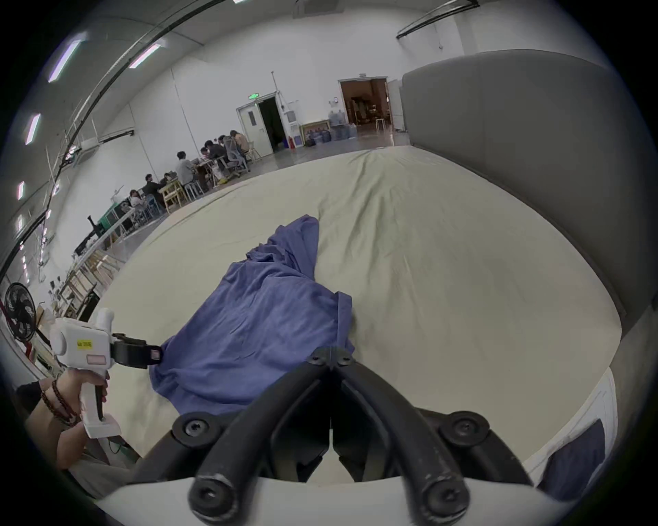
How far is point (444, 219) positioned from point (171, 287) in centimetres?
76.0

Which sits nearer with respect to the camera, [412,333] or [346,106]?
[412,333]

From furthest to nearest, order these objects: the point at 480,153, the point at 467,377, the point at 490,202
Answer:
the point at 480,153
the point at 490,202
the point at 467,377

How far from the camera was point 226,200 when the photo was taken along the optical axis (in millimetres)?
939

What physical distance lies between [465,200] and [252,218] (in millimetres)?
685

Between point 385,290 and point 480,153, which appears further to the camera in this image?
point 480,153

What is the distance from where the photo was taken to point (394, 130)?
5.539 metres

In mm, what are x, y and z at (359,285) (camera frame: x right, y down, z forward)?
(51, 37, 323)

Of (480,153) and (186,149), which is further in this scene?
(186,149)

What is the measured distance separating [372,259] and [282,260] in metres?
0.177

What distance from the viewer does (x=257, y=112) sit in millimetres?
4979

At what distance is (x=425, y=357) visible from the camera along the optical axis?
0.209m

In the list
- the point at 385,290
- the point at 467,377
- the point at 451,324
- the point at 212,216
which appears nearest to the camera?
the point at 467,377

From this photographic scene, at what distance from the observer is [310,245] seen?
42.8 centimetres

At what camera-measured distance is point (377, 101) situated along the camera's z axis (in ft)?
18.261

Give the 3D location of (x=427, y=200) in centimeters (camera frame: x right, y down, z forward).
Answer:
(28.2, -18.0, 49.1)

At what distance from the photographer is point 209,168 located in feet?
13.061

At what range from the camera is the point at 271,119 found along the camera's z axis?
5307 mm

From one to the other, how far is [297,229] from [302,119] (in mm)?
6853

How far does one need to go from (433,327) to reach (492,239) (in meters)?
0.268

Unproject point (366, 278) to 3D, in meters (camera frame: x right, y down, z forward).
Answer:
(0.064, 0.027, 0.329)

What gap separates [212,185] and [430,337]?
5.539 m

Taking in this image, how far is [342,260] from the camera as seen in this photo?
0.375 meters
